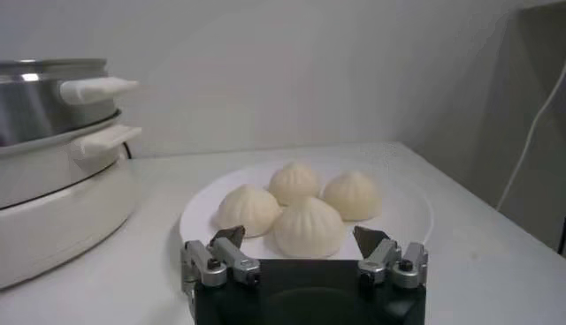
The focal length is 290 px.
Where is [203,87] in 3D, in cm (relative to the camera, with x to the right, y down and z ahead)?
(-18.0, -16.5, 63.0)

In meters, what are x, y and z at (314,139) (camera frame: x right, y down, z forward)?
(0.067, -0.059, 0.694)

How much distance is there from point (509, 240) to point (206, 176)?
19.44 inches

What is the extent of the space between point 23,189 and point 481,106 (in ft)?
2.814

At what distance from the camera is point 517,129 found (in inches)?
28.66

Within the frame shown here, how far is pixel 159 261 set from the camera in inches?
13.53

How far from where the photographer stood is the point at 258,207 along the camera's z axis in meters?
0.354

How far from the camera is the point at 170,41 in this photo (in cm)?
59.0

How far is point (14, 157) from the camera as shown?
0.898 ft

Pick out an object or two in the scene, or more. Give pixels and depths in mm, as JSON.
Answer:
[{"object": "steamer", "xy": [49, 133], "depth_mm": 294}]

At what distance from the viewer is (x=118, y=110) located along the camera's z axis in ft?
1.338

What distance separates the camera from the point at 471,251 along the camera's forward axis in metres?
0.342

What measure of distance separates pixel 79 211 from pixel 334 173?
15.38 inches

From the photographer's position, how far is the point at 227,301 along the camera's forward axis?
0.132 m

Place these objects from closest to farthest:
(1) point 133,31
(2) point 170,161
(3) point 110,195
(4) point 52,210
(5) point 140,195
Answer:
(4) point 52,210
(3) point 110,195
(5) point 140,195
(1) point 133,31
(2) point 170,161

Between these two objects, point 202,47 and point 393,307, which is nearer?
point 393,307

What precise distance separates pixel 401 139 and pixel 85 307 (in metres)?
0.678

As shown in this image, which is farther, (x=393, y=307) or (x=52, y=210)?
(x=52, y=210)
